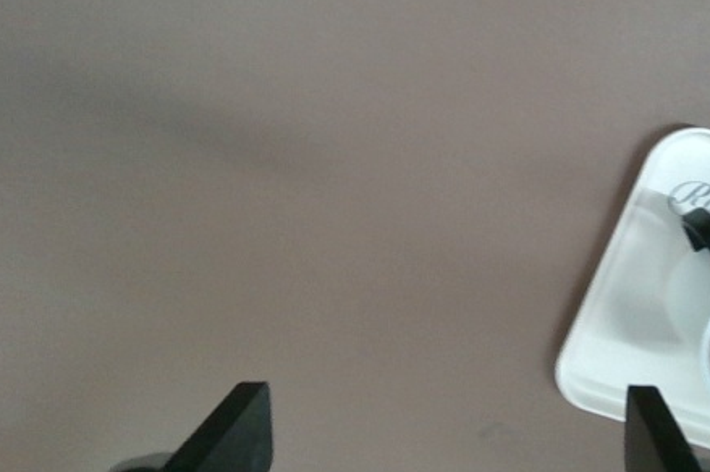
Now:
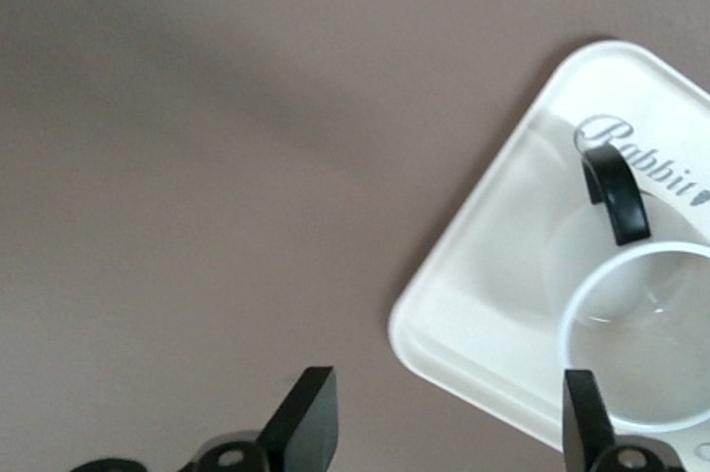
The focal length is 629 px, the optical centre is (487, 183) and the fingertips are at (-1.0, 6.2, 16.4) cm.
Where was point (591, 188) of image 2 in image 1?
[693, 241]
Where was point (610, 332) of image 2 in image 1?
out of view
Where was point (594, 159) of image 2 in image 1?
[693, 222]
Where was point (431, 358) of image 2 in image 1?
[593, 394]
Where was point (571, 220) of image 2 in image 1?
[681, 266]
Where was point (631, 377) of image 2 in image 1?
out of view
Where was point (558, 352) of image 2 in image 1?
[703, 370]
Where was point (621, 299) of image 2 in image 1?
out of view
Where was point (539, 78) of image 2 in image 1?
[633, 166]
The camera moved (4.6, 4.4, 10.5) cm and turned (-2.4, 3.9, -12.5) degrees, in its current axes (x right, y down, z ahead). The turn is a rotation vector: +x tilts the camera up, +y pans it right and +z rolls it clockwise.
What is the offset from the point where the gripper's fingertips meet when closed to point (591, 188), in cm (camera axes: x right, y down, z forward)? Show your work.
In image 1: (693, 241)
Lens distortion: small
Corrected for the turn = (693, 241) rotated by (2.4, -3.9, 12.5) degrees = (632, 251)
Disparity in y = 251 − 188 = 63 px
Pixels from centre = 251 − 183 = 68 px
Depth = (focal length × move down − pixels from centre × move ahead) / disparity = (629 × 4.4 − 68 × 10.5) / 63 = (2767.6 − 714) / 63 = 2053.6 / 63 = 32.6 cm
Right of the camera = (x − centre x) × depth / focal length = (591 − 487) × 32.6 / 629 = 5.4 cm
Down from the camera = (y − centre y) × depth / focal length = (188 − 183) × 32.6 / 629 = 0.3 cm
From the fingertips = (right, down, depth) − fingertips = (5.4, 0.3, 32.6) − (-1.0, 6.2, 16.4) = (6.4, -5.9, 16.2) cm
Would closing now pinch that exact spot? no
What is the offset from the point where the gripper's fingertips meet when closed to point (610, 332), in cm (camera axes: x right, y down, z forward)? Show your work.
In image 1: out of view, so can't triangulate
Depth by eye ≈ 36.0 cm
Right of the camera = (x − centre x) × depth / focal length = (610 − 487) × 36.0 / 629 = 7.0 cm
Down from the camera = (y − centre y) × depth / focal length = (332 − 183) × 36.0 / 629 = 8.5 cm
From the fingertips = (right, down, depth) − fingertips = (7.0, 8.5, 36.0) − (-1.0, 6.2, 16.4) = (8.0, 2.3, 19.6) cm
Would closing now pinch that exact spot? no
